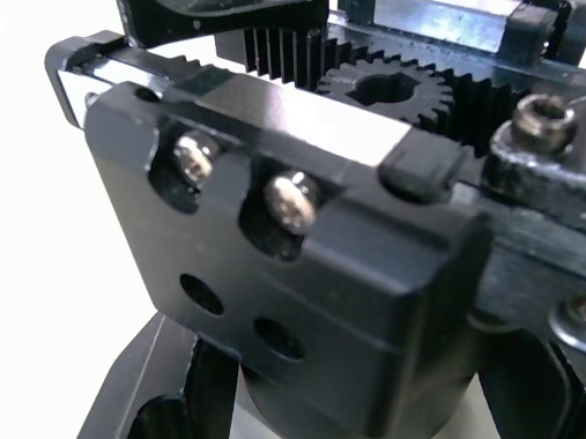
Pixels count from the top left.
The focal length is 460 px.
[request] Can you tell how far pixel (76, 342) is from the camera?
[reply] about 4.0 in
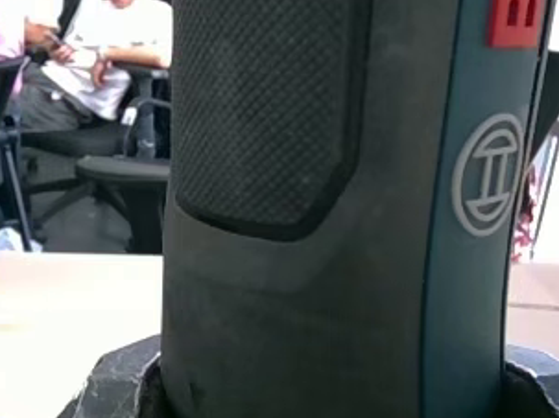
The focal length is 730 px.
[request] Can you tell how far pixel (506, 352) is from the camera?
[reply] about 3.2 in
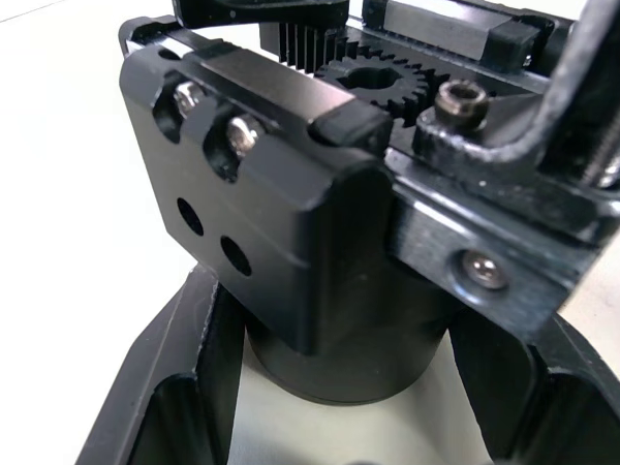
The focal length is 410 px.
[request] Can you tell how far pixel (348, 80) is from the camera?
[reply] about 2.4 in
